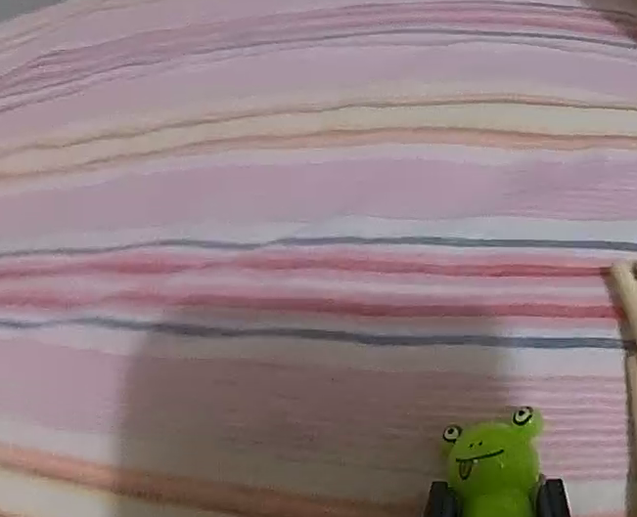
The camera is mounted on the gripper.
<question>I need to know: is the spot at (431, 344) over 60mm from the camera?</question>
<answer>Yes.</answer>
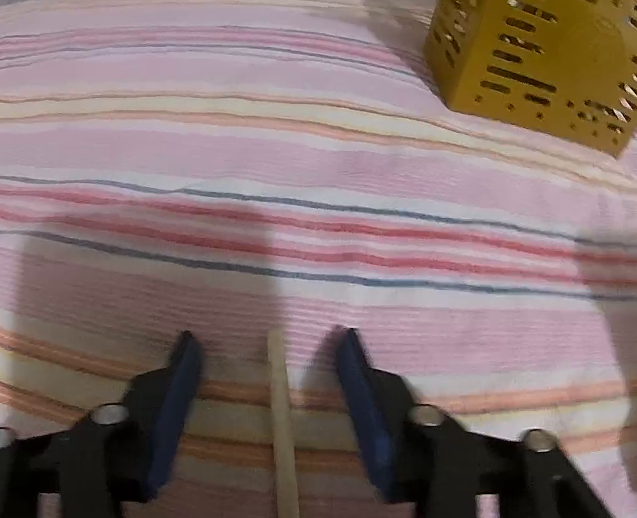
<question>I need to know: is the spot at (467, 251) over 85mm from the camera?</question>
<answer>Yes.</answer>
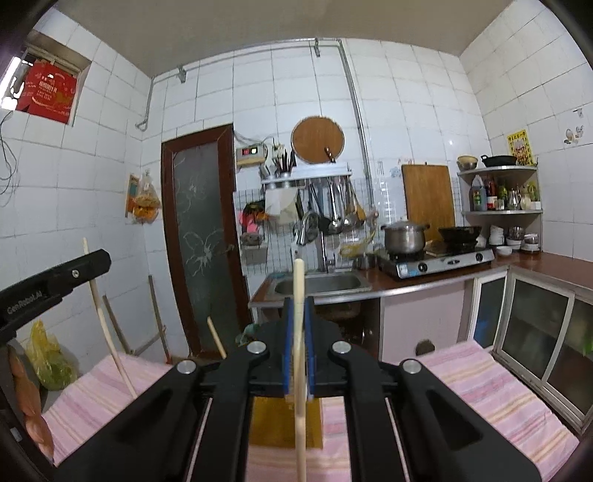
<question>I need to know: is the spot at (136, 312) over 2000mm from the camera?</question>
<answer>No.</answer>
